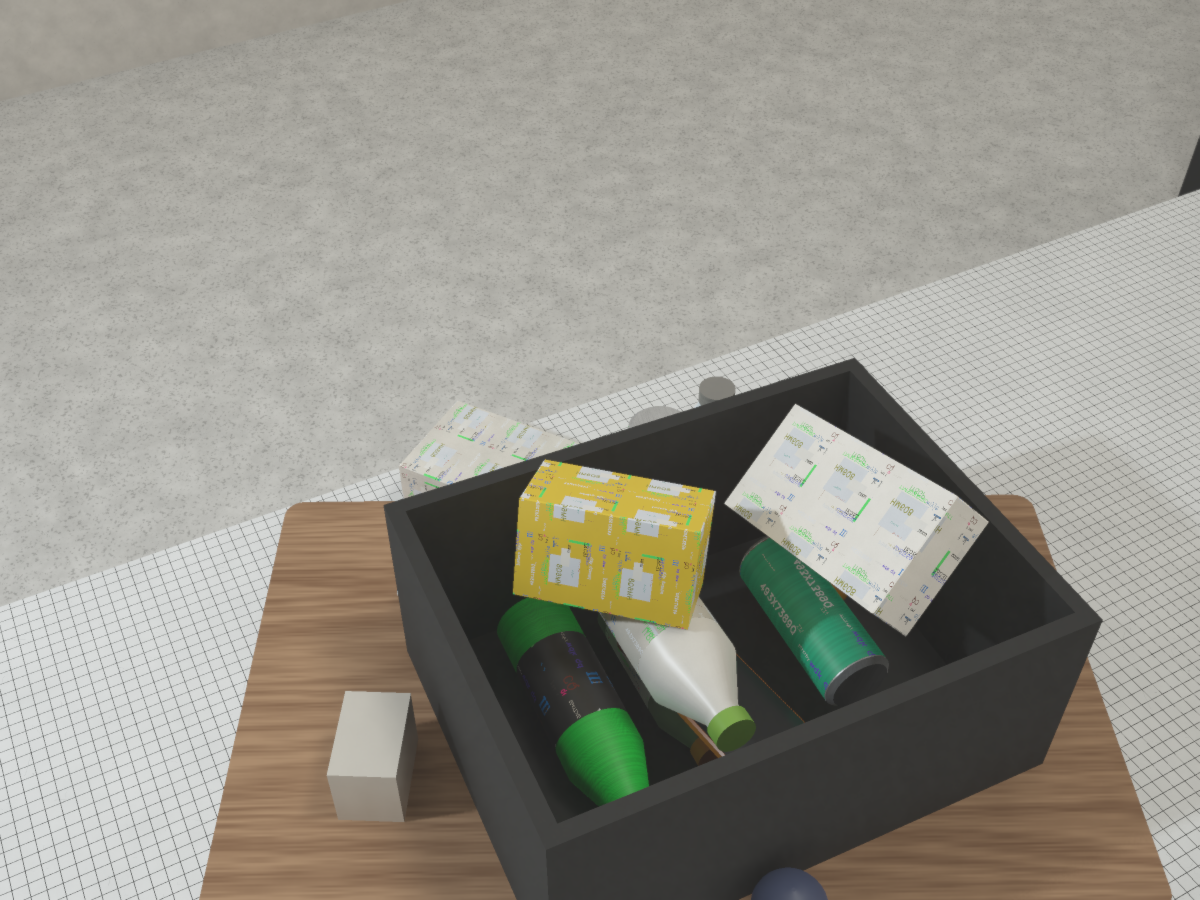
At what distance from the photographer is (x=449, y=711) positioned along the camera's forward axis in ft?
3.051

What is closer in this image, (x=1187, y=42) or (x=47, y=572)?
(x=47, y=572)

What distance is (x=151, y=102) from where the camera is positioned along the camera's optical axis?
10.044 ft

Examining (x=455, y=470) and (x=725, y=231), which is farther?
(x=725, y=231)

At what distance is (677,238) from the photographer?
104.48 inches

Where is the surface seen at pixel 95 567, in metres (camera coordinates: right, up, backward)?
(-0.779, -0.181, -2.005)

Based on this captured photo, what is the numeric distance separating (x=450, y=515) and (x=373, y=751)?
17.6cm

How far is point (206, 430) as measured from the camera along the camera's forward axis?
7.323 ft

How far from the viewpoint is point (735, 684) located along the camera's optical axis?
2.924 feet

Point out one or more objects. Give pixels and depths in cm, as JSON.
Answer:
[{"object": "block", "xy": [373, 756], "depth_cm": 91.2}]

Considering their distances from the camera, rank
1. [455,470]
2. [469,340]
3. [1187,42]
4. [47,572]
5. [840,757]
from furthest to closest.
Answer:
[1187,42] → [469,340] → [47,572] → [455,470] → [840,757]

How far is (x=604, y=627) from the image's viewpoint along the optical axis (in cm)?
102.9

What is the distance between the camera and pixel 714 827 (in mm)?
810

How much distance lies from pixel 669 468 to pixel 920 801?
1.016 ft

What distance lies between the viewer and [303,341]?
7.905 ft

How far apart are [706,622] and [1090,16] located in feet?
9.962

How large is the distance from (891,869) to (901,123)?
2379 millimetres

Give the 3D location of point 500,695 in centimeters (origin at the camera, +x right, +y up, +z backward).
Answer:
(-7.8, -19.2, -101.7)
